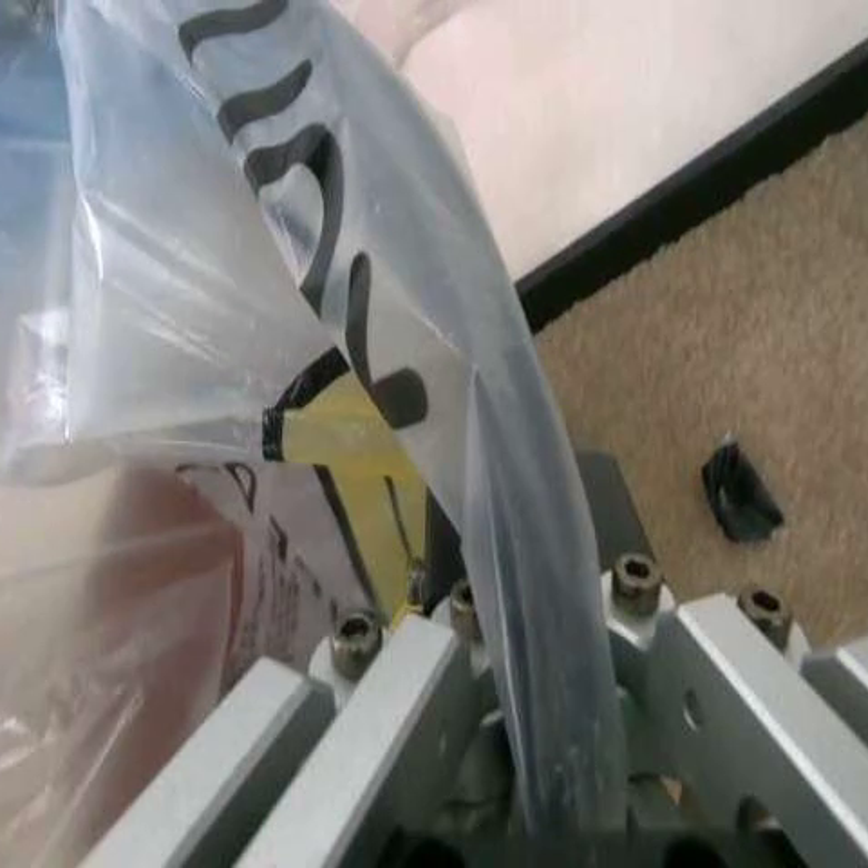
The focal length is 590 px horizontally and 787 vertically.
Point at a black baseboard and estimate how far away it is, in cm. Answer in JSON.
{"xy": [845, 100], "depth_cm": 42.3}
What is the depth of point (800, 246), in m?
0.431
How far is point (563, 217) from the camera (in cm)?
46.1
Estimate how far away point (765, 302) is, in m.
0.432
